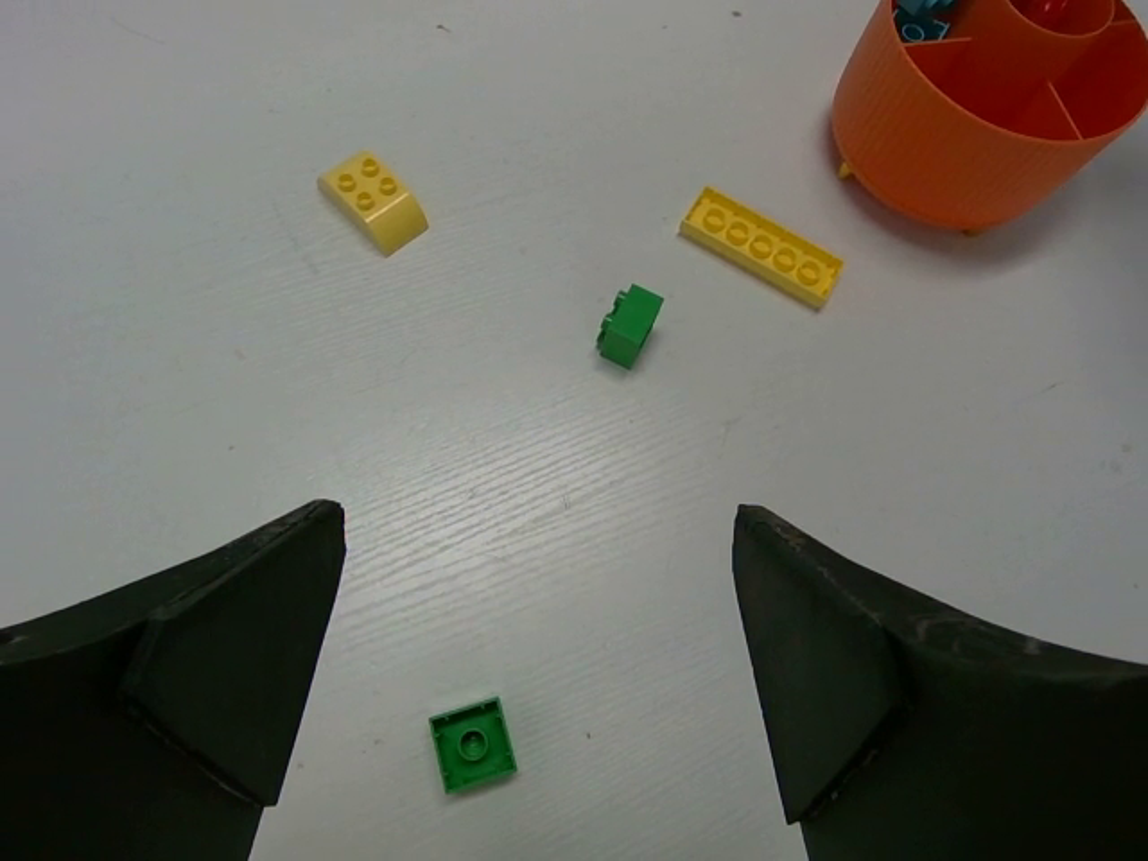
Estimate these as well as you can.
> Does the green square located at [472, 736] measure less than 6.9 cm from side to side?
yes
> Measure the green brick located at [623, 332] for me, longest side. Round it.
4 cm
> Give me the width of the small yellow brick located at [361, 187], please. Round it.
3 cm
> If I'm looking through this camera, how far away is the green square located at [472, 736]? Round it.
31 cm
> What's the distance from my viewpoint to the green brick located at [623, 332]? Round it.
36 cm
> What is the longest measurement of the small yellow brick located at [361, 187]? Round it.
6 cm
